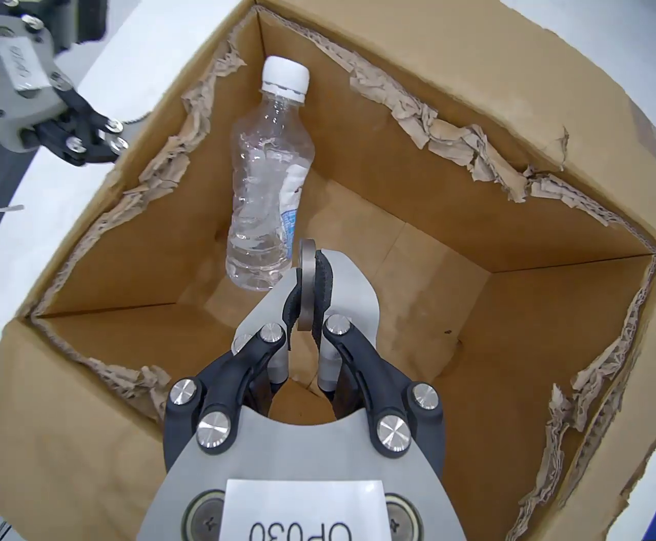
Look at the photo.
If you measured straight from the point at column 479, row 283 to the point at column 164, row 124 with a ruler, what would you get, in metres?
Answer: 0.462 m
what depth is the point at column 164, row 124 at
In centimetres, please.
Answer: 17.5 cm
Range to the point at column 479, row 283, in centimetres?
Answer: 39.4 cm
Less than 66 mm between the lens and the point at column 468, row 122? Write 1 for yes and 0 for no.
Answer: 0
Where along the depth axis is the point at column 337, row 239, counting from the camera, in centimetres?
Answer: 40.2 cm
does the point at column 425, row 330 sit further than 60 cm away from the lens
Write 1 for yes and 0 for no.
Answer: 0
